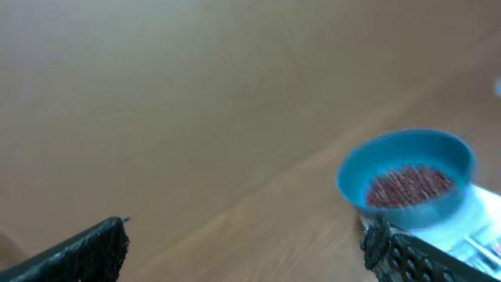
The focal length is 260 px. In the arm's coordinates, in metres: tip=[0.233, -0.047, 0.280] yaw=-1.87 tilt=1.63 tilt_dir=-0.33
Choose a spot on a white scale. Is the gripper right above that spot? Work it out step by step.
White scale: at (472, 224)
Where the gripper would land: below the picture
Gap right in the picture ≈ 0.172 m
Gap up in the picture ≈ 0.176 m
Picture right, in the arm's axes = (cos(yaw), sin(yaw)) = (cos(-1.87), sin(-1.87)) = (-0.295, -0.956)
Picture up, in the arm's axes = (-sin(yaw), cos(yaw)) = (0.956, -0.295)
Move = gap right * picture right + gap up * picture up = 0.172 * (-0.295, -0.956) + 0.176 * (0.956, -0.295) = (0.118, -0.216) m
New position = tip + move = (0.233, -0.047) + (0.118, -0.216) = (0.351, -0.263) m
Length of the move = sqrt(0.118^2 + (-0.216)^2) = 0.246 m
Lined up (within 0.02 m)? 0.246 >= 0.02, so no
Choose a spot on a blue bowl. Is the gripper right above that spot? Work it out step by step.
Blue bowl: at (412, 147)
Where the gripper would land: below the picture
Gap right in the picture ≈ 0.181 m
Gap up in the picture ≈ 0.293 m
Picture right, in the arm's axes = (cos(yaw), sin(yaw)) = (cos(-1.87), sin(-1.87)) = (-0.295, -0.956)
Picture up, in the arm's axes = (-sin(yaw), cos(yaw)) = (0.956, -0.295)
Move = gap right * picture right + gap up * picture up = 0.181 * (-0.295, -0.956) + 0.293 * (0.956, -0.295) = (0.227, -0.259) m
New position = tip + move = (0.233, -0.047) + (0.227, -0.259) = (0.460, -0.306) m
Length of the move = sqrt(0.227^2 + (-0.259)^2) = 0.344 m
Lined up (within 0.02 m)? 0.344 >= 0.02, so no
